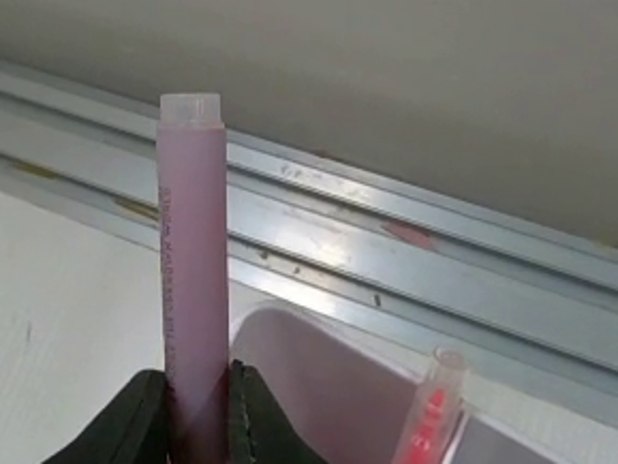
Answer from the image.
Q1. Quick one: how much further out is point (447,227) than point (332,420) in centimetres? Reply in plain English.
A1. The depth gap between point (332,420) and the farther point (447,227) is 14.8cm.

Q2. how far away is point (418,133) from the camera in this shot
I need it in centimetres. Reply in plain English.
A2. The range from the camera to point (418,133) is 33.2cm.

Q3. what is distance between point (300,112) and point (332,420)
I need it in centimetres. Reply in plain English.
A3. Measured in 3D, the distance from point (300,112) to point (332,420) is 18.2cm.

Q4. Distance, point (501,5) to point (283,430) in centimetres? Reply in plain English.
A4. The Euclidean distance from point (501,5) to point (283,430) measures 17.9cm.

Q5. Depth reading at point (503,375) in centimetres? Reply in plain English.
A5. The camera sees point (503,375) at a depth of 31.4cm.

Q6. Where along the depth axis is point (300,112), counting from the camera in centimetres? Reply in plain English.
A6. Point (300,112) lies at roughly 35.2cm from the camera.

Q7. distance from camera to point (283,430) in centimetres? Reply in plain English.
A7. In camera coordinates, point (283,430) has a depth of 11.0cm.

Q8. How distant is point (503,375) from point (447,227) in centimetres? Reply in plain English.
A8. The distance separating point (447,227) and point (503,375) is roughly 6.4cm.

